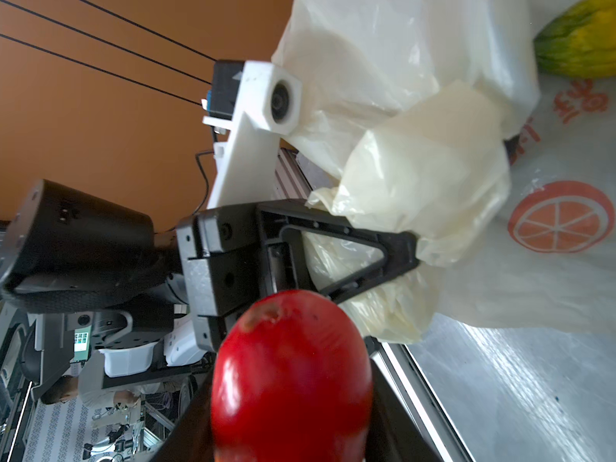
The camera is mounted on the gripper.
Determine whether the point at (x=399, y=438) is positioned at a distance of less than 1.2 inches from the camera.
no
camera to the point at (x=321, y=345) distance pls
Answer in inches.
Somewhere near 3 inches.
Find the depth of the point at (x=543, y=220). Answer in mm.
It's roughly 199 millimeters from the lens.
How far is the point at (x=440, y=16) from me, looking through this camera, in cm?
It's roughly 10 centimeters from the lens.
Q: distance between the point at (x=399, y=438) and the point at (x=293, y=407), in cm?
Best guess: 3 centimeters.
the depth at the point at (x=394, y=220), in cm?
About 9 centimeters from the camera.
